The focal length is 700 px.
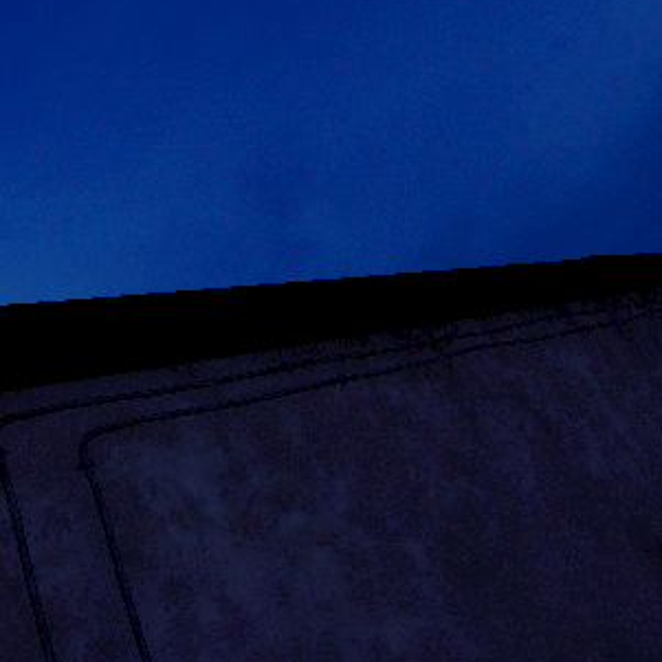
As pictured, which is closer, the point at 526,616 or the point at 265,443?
the point at 265,443

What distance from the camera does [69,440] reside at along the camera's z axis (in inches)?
90.6

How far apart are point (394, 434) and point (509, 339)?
1.12m

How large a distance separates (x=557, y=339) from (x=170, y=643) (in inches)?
108

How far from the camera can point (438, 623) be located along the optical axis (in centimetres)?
262

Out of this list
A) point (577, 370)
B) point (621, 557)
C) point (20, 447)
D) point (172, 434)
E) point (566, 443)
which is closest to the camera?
point (20, 447)

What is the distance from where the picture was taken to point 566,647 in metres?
2.87

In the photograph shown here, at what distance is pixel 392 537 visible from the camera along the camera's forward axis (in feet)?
8.93

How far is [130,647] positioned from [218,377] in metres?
0.98

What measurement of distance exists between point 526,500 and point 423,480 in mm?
594

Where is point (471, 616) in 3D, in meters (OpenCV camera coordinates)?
(0.56, 1.12, 2.71)

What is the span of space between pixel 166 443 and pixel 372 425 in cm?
90

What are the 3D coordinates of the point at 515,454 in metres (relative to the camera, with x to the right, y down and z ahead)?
(0.90, 0.61, 3.33)

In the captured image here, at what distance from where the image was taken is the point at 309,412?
2836 mm

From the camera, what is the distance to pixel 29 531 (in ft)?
6.92

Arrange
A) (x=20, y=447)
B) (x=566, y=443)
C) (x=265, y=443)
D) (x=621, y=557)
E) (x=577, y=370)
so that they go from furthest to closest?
(x=577, y=370), (x=566, y=443), (x=621, y=557), (x=265, y=443), (x=20, y=447)

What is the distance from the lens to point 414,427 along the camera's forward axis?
3.08 metres

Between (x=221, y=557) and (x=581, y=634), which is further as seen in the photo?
(x=581, y=634)

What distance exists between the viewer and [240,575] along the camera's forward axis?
235 cm

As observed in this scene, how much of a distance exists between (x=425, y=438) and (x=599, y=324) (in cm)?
186

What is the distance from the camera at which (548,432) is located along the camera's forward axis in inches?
139

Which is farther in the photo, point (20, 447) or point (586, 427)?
point (586, 427)

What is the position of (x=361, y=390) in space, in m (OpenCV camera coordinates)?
(0.14, 0.27, 3.04)
